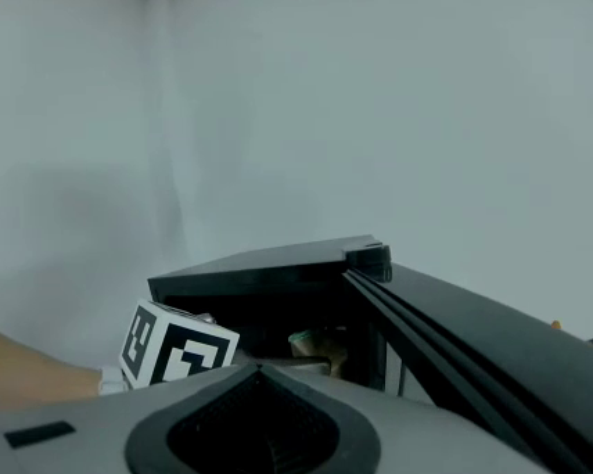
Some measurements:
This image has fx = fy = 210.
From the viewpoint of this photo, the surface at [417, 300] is 4.1 inches away.
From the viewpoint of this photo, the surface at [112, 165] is 21.5 inches away.
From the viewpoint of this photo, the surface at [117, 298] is 19.3 inches away.
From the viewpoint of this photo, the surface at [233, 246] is 24.9 inches away.
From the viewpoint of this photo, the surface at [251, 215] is 24.2 inches away.
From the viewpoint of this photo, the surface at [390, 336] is 3.9 inches away.
